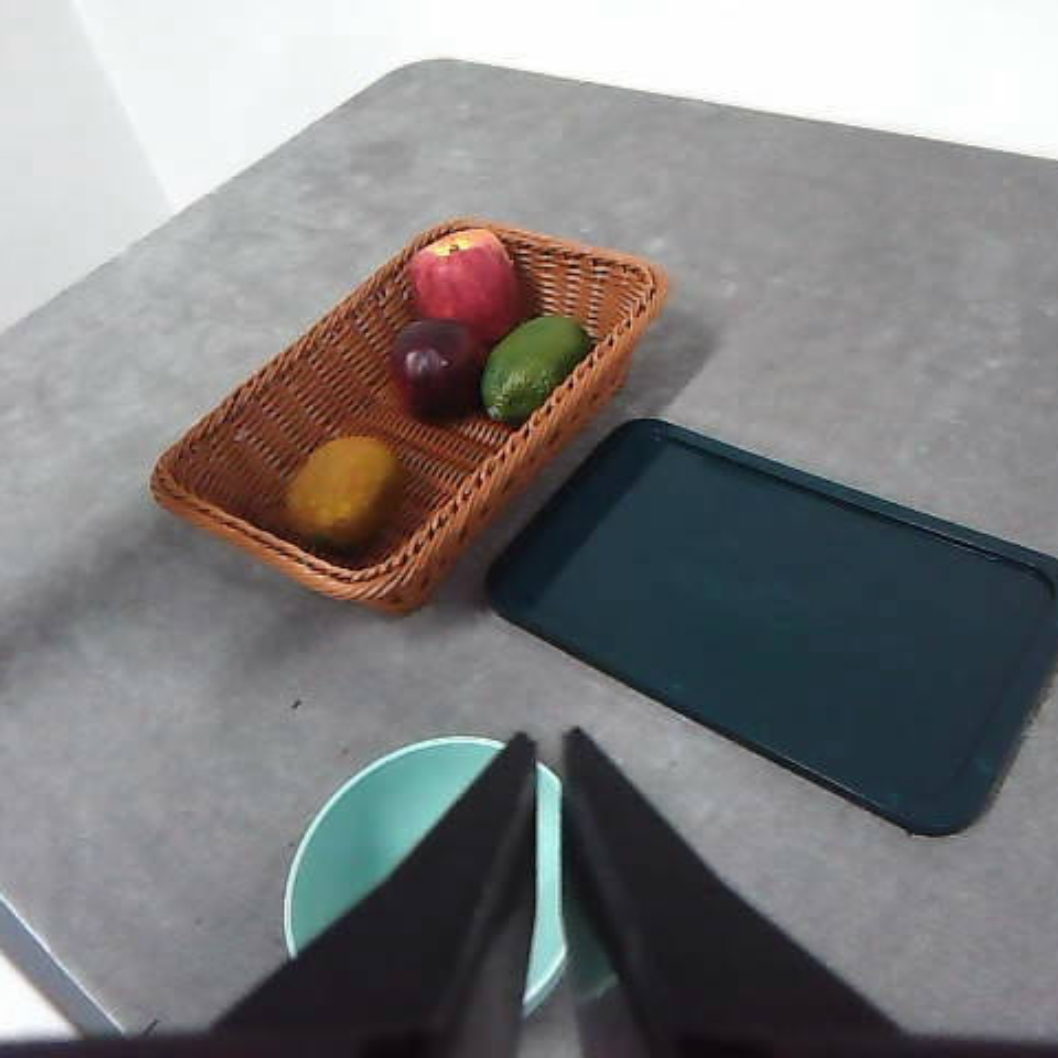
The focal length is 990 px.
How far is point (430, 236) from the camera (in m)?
0.67
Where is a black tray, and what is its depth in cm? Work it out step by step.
Position in the image: (871, 640)
Opposite edges: (565, 486), (1028, 718)
Size in pixels = √((1028 - 565)² + (718 - 486)²) = 518 px
Real size ≈ 26.7 cm
Distance = focal length · real size / size in pixels = 990 · 26.7 / 518 = 51.0 cm
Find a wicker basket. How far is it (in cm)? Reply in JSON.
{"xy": [221, 479], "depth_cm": 59.0}
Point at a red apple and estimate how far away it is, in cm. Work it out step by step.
Position in the image: (461, 274)
Opposite edges: (414, 300), (516, 280)
Size in pixels = √((516 - 414)² + (300 - 280)²) = 104 px
Real size ≈ 6.7 cm
Distance = focal length · real size / size in pixels = 990 · 6.7 / 104 = 63.8 cm
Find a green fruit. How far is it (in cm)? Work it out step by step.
Position in the image: (538, 353)
Opposite edges: (485, 407), (573, 320)
Size in pixels = √((573 - 485)² + (407 - 320)²) = 124 px
Real size ≈ 7.4 cm
Distance = focal length · real size / size in pixels = 990 · 7.4 / 124 = 59.1 cm
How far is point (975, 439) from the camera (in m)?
0.56
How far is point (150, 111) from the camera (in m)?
1.44
